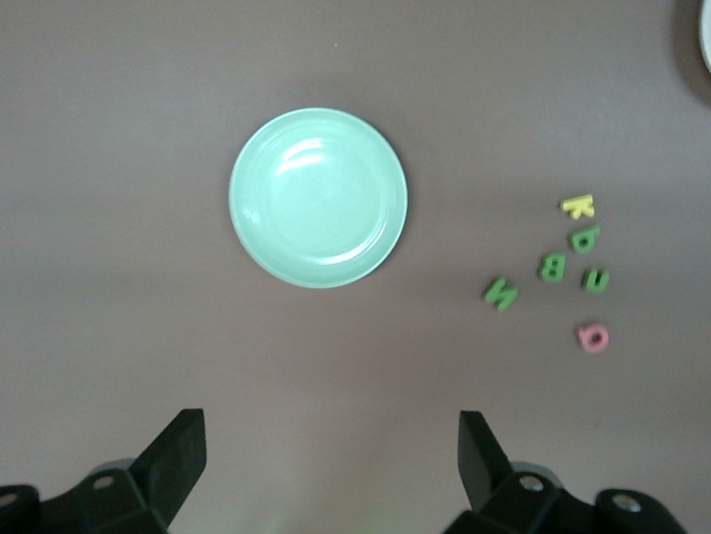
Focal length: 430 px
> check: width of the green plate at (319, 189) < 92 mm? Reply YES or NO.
NO
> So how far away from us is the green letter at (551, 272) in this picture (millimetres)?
approx. 515 mm
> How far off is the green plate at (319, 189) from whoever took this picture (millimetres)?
approx. 500 mm
